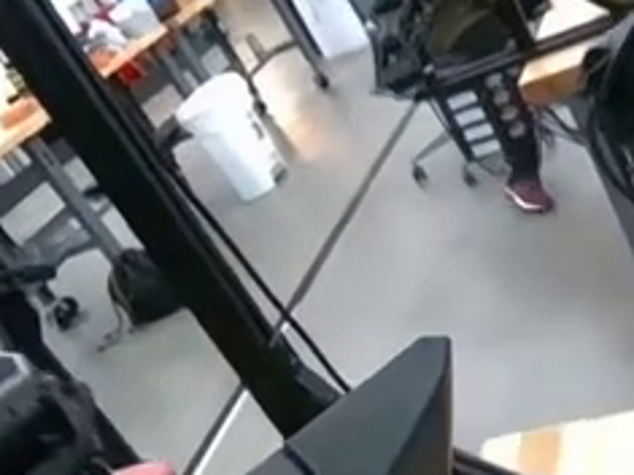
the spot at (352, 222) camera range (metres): 4.06
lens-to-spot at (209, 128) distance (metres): 4.70
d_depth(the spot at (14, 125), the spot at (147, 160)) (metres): 3.09
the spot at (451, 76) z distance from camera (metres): 1.99
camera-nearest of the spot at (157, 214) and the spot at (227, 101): spot at (157, 214)
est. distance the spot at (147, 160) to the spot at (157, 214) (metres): 0.04
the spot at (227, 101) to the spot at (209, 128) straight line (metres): 0.17
